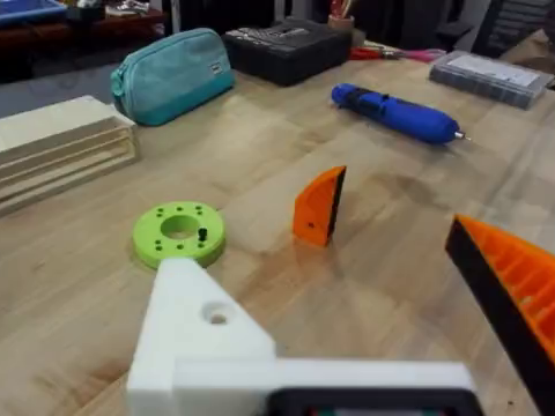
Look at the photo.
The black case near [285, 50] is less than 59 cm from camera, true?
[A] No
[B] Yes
A
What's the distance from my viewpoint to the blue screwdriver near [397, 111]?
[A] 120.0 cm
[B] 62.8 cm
B
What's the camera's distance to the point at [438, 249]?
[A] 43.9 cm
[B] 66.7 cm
A
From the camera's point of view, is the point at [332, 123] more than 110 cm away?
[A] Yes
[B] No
B
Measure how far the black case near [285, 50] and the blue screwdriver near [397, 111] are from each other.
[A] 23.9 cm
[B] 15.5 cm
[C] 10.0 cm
A
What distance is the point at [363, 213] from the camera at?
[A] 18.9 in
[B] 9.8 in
A
